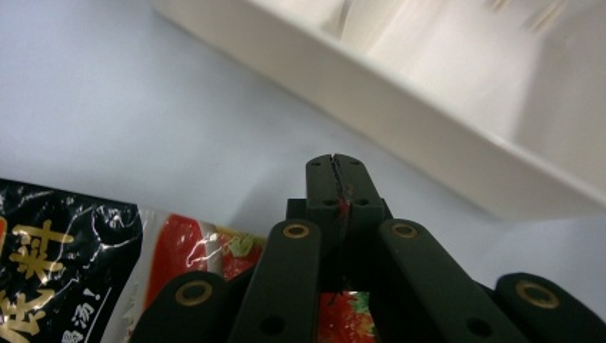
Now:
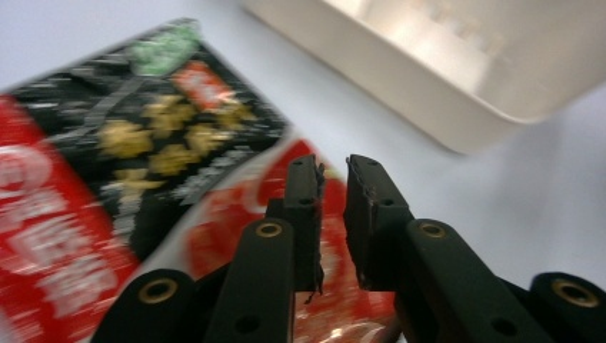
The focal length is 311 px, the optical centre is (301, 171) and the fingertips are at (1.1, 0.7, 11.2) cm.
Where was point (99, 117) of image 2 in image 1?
out of view
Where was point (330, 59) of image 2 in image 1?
[298, 90]
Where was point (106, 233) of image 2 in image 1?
out of view
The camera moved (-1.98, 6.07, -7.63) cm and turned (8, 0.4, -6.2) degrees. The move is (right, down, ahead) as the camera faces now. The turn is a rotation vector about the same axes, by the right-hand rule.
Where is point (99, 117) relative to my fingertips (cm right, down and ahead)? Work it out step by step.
Same point in image 1: out of view, so can't triangulate
Depth by eye: about 15.1 cm
Right of the camera = (x - centre x) * depth / focal length = (99 - 301) * 15.1 / 311 = -9.8 cm
Down from the camera = (y - centre y) * depth / focal length = (117 - 171) * 15.1 / 311 = -2.6 cm
From the fingertips = (right, down, depth) - fingertips = (-9.8, -2.6, 15.1) - (1.1, 0.7, 11.2) = (-10.9, -3.3, 3.9) cm
If I closed now, would that point be between the fingertips? no
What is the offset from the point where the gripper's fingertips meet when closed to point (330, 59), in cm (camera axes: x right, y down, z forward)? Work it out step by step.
Same point in image 1: (298, 90)
Lens distortion: small
Without the rotation = (298, 90) rotated by (-8, -0.4, 6.2) degrees = (302, 135)
Parallax in y = 135 - 59 = 76 px
Pixels from centre = 135 - 171 = -36 px
Depth = (focal length * move down - pixels from centre * move ahead) / parallax = (311 * 6.07 - (-36) * (-7.63)) / 76 = (1887.77 - 274.68) / 76 = 1613.09 / 76 = 21.2 cm
Right of the camera = (x - centre x) * depth / focal length = (330 - 301) * 21.2 / 311 = 2.0 cm
Down from the camera = (y - centre y) * depth / focal length = (59 - 171) * 21.2 / 311 = -7.6 cm
From the fingertips = (right, down, depth) - fingertips = (2.0, -7.6, 21.2) - (1.1, 0.7, 11.2) = (0.9, -8.3, 10.0) cm
If I closed now, would that point be between the fingertips? no
